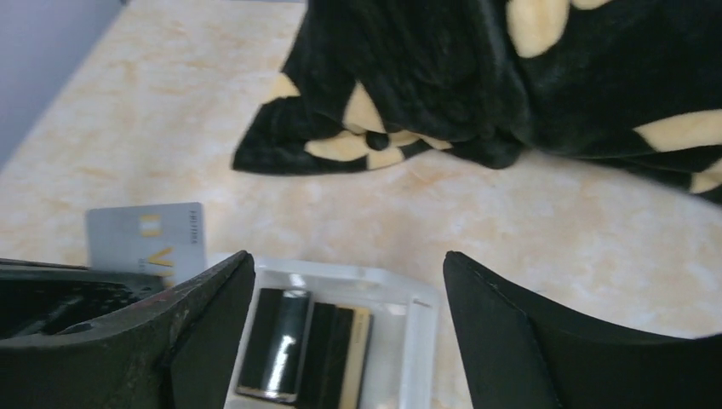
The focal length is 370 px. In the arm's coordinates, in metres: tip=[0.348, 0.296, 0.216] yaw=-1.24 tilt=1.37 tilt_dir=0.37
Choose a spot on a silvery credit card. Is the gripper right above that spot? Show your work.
Silvery credit card: pixel (146, 240)
Going straight down, the gripper lands at: (398, 337)
Gap right in the picture ≈ -0.108 m
Gap up in the picture ≈ 0.020 m
Picture right, in the arm's axes = (cos(yaw), sin(yaw)) = (cos(-1.24), sin(-1.24)) = (0.325, -0.946)
Picture up, in the arm's axes = (-sin(yaw), cos(yaw)) = (0.946, 0.325)
Move = gap right * picture right + gap up * picture up = -0.108 * (0.325, -0.946) + 0.020 * (0.946, 0.325) = (-0.016, 0.109) m
Target = tip + move = (0.348, 0.296) + (-0.016, 0.109) = (0.332, 0.405) m
Distance to move = sqrt((-0.016)^2 + 0.109^2) = 0.110 m
Lined up (within 0.02 m)? 0.110 >= 0.02, so no
